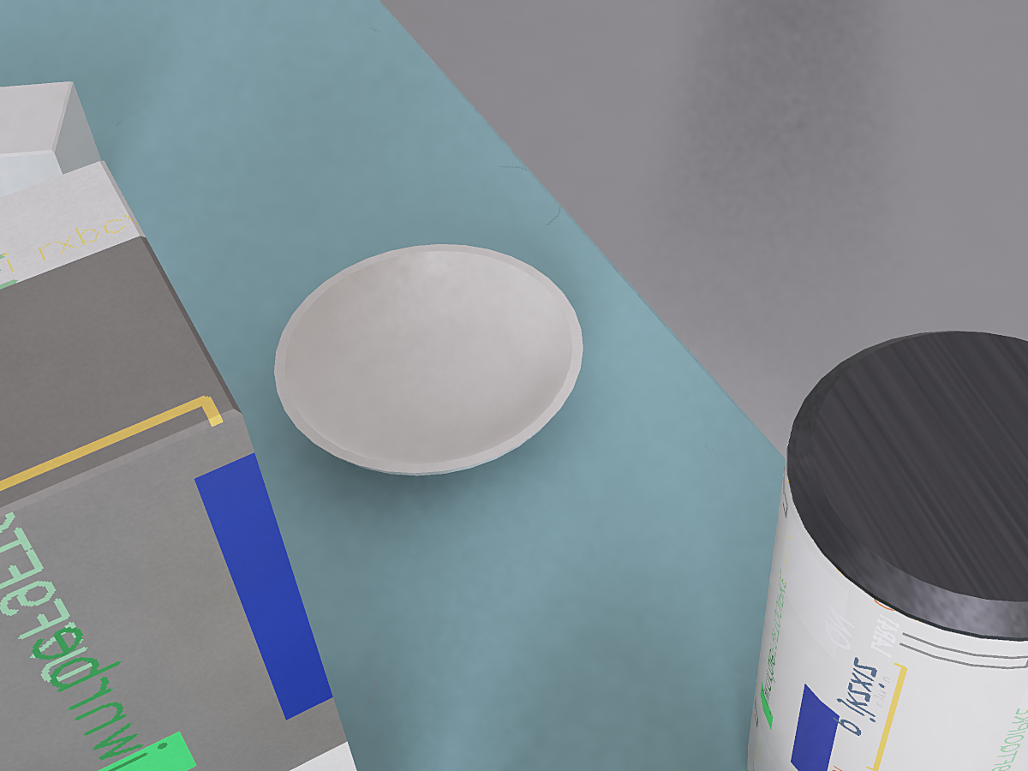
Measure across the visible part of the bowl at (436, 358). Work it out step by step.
True size: about 8.8 cm
Endpoints: (275, 375), (582, 344)
Size in pixels = sqrt((582 - 275)^2 + (375 - 344)^2) = 309 px
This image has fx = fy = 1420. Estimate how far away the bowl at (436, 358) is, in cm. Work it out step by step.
Distance from the camera = focal length * true size / size in pixels = 1420 * 8.8 / 309 = 40.4 cm
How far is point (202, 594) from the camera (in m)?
0.22
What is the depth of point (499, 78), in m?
1.79
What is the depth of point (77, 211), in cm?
22.5
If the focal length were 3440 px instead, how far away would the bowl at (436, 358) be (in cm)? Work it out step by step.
Distance from the camera = focal length * true size / size in pixels = 3440 * 8.8 / 309 = 98.0 cm
